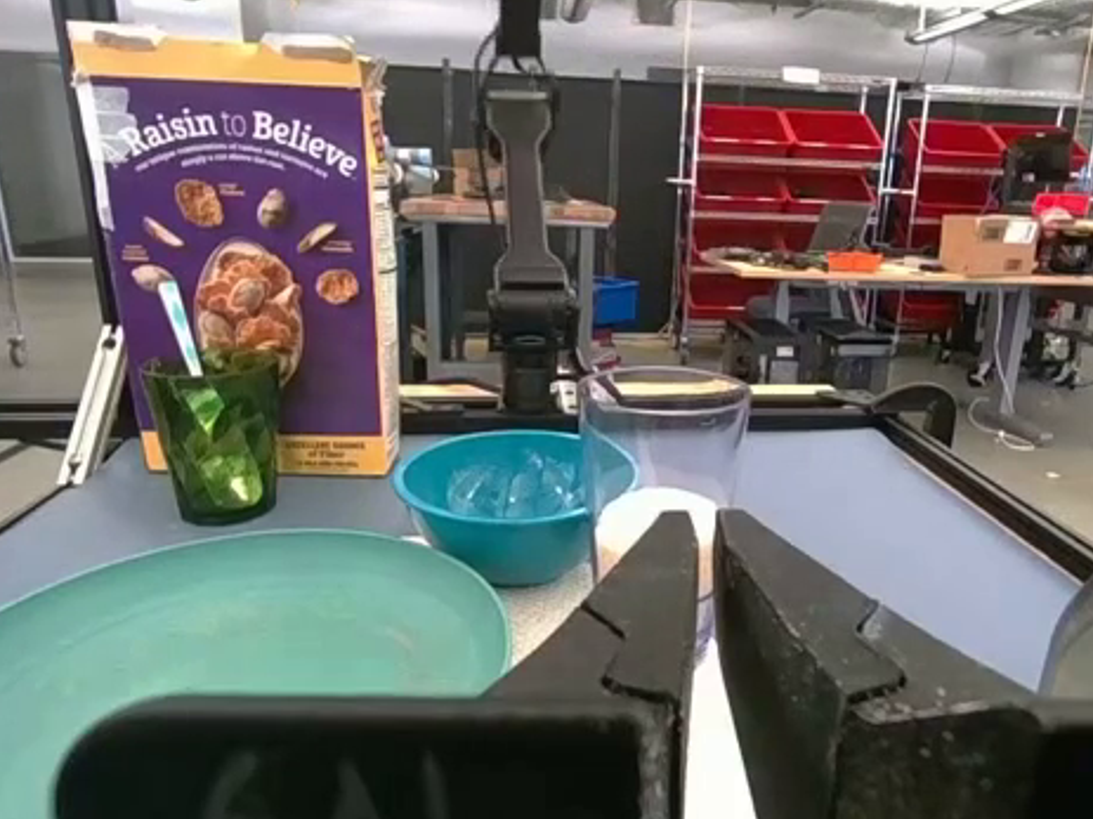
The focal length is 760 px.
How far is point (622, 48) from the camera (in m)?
4.399
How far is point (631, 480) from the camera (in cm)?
34.2
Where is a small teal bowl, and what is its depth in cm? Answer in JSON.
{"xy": [518, 553], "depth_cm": 41.7}
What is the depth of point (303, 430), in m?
0.583
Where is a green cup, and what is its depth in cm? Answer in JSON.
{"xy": [213, 411], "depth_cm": 45.9}
